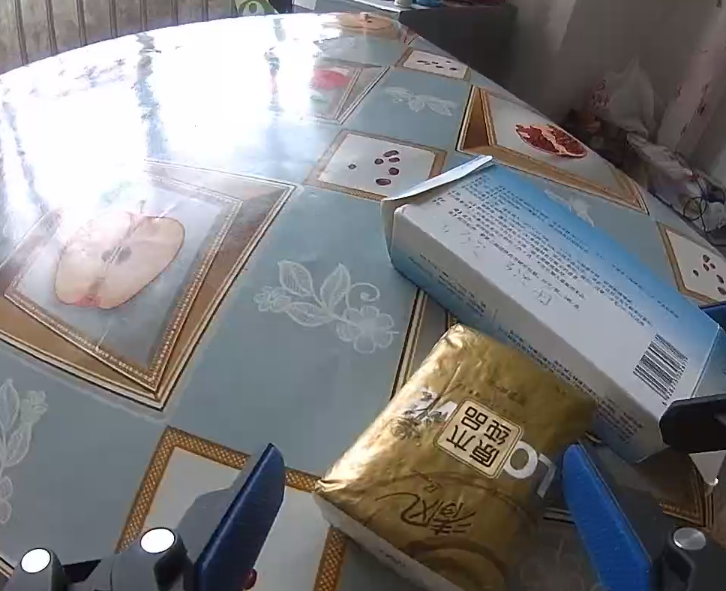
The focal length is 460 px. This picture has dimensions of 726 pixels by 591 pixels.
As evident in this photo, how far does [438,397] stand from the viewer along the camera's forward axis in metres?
0.12

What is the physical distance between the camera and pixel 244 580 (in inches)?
3.11

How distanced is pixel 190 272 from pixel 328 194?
83 mm

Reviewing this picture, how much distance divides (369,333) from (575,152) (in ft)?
0.77

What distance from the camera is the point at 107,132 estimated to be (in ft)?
0.93

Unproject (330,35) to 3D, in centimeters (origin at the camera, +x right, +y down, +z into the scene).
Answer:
(-4.4, -28.3, 44.7)

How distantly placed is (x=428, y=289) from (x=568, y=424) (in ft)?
0.27

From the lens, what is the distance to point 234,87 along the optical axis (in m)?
0.33

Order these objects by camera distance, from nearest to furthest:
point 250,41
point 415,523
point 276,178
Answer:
point 415,523
point 276,178
point 250,41

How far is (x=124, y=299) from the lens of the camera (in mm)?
179

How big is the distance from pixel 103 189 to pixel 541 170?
0.27 meters

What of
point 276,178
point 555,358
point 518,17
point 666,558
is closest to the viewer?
point 666,558

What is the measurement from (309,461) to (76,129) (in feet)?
1.02

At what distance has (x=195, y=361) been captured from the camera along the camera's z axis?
0.527ft

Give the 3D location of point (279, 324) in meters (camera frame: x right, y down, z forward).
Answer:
(-0.032, 0.011, 0.175)

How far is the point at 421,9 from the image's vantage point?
2.985 ft

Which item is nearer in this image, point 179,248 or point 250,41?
point 179,248

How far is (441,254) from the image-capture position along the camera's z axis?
16.4cm

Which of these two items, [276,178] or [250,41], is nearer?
[276,178]

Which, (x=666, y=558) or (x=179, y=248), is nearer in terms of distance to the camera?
(x=666, y=558)

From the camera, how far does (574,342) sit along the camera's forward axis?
0.435 feet

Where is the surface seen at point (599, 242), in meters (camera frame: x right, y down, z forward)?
(0.092, -0.022, 0.163)

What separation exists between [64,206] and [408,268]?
200 millimetres
